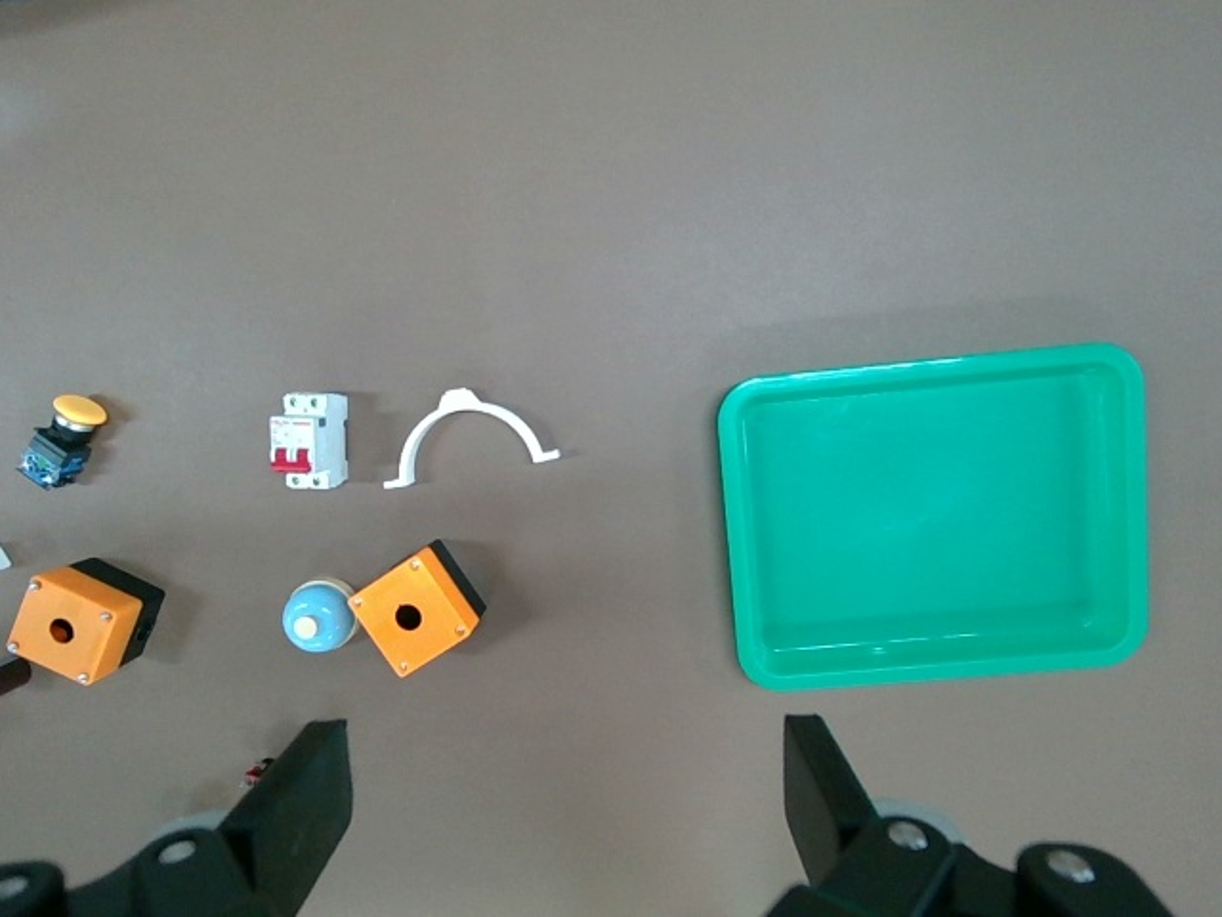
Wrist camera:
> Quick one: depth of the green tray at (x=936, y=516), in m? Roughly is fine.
Roughly 0.62 m from the viewpoint.
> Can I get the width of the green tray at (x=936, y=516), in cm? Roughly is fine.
Approximately 33 cm.
